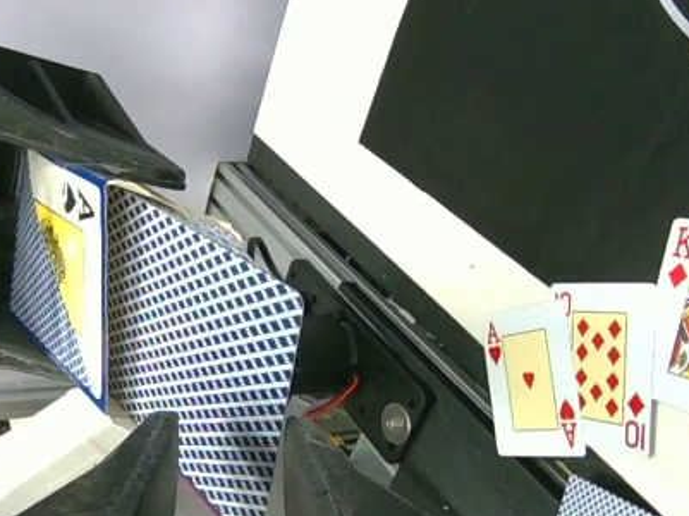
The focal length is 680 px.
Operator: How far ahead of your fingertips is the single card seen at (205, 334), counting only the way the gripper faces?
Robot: 2.8 centimetres
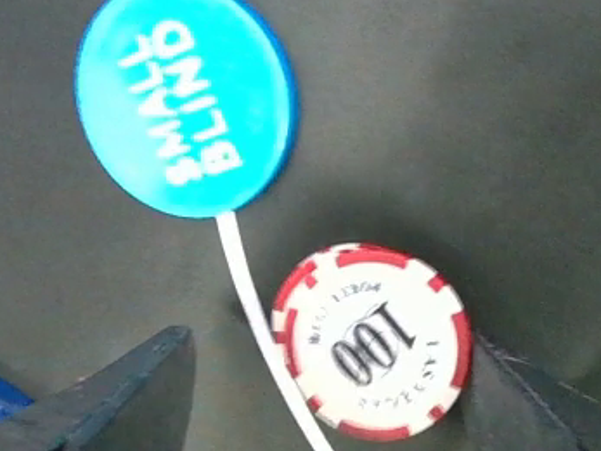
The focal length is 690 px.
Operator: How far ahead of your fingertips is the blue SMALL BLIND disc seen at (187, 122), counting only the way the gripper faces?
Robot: 3.4 centimetres
